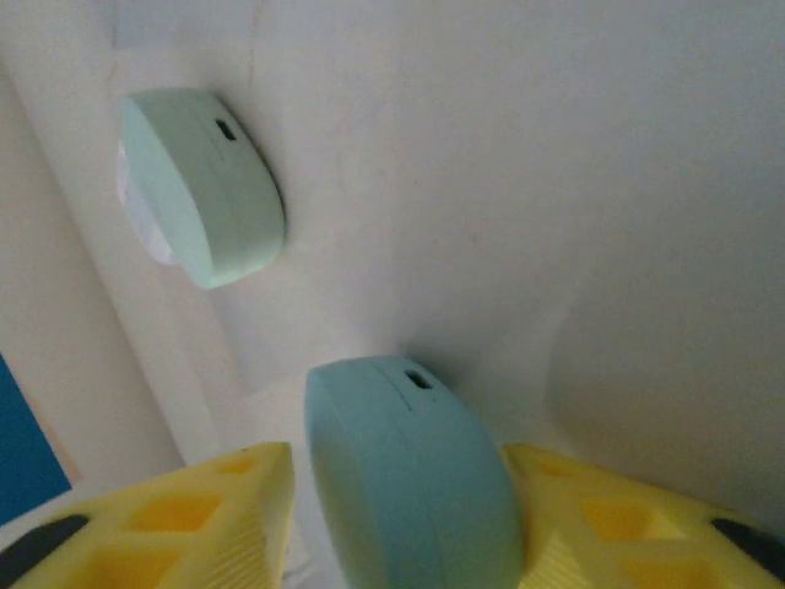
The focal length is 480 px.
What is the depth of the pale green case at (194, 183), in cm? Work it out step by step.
Actual size ≈ 5.5 cm
Edge pixels: (148, 91), (241, 277)
Apparent size = √((241 − 148)² + (277 − 91)²) = 208 px
Distance from the camera = focal length × actual size / apparent size = 480 × 5.5 / 208 = 12.7 cm
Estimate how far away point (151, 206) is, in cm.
13.9
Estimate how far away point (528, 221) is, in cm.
7.1
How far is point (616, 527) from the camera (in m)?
0.07
